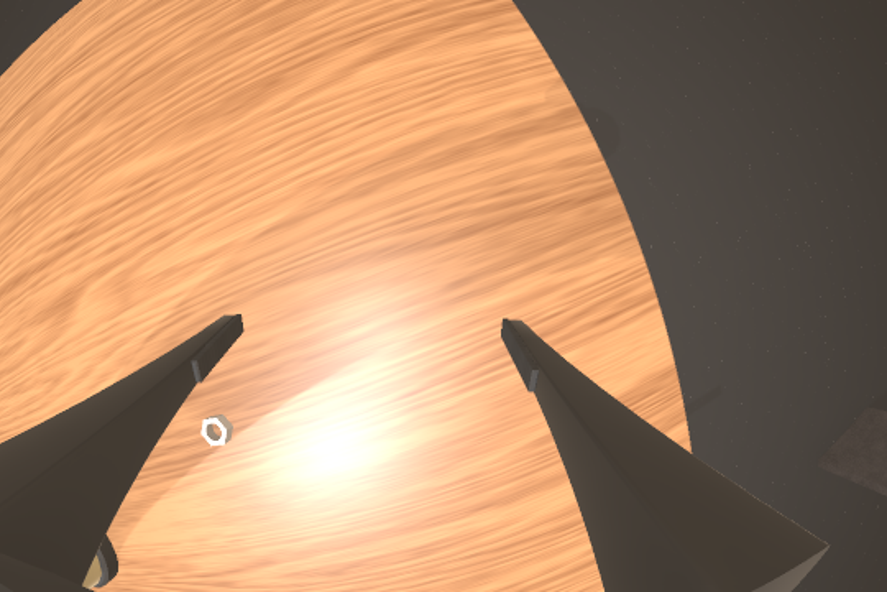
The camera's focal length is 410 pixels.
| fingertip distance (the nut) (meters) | 0.194 |
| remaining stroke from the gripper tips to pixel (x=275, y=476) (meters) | 0.080 |
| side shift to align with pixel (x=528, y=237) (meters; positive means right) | +0.089 |
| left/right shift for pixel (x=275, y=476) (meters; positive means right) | -0.075 |
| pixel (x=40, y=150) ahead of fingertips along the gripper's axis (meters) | 0.190 |
